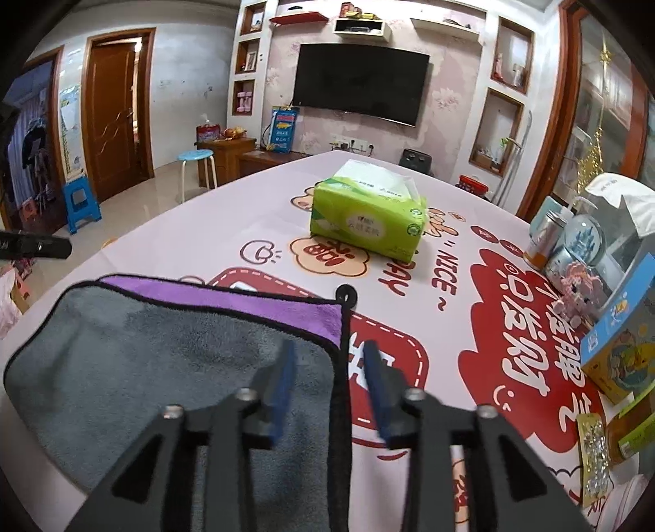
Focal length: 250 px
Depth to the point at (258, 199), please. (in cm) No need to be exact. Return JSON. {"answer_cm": 38}
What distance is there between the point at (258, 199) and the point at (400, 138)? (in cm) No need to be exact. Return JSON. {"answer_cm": 179}
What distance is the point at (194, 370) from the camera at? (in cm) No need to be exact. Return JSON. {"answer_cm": 15}
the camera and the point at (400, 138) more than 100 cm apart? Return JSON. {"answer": true}
